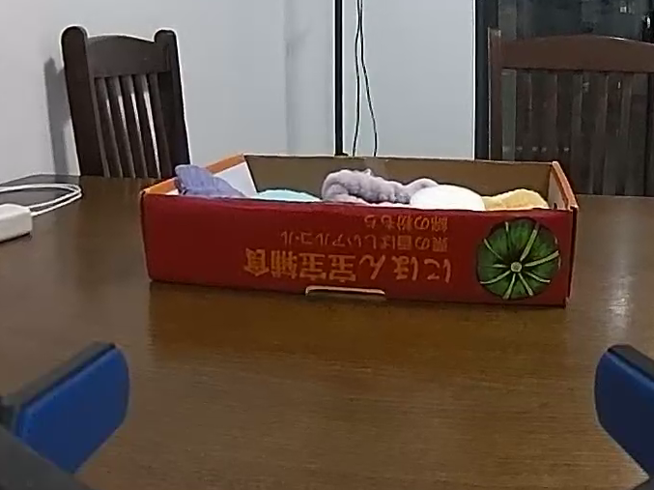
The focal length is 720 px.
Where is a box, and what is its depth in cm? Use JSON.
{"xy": [257, 245], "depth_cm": 52.4}
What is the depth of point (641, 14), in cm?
215.9
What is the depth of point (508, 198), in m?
0.585
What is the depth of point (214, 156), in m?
1.797
